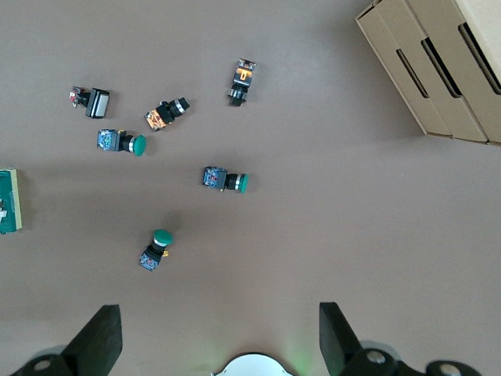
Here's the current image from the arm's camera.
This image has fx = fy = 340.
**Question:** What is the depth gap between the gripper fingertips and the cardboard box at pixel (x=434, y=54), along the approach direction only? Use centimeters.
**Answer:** 28.1 cm

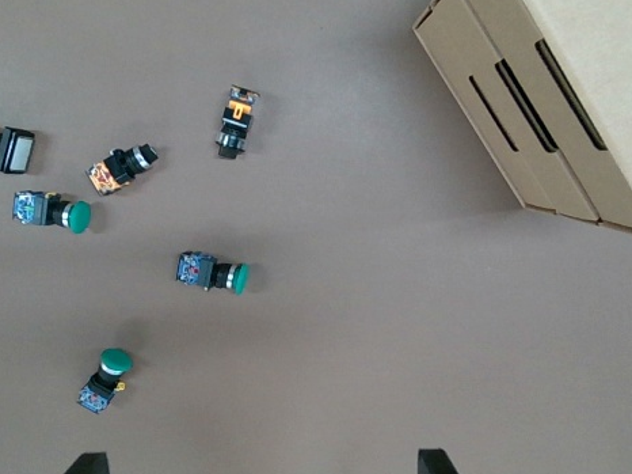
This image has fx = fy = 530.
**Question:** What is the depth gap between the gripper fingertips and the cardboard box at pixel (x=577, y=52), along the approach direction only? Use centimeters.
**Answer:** 19.7 cm

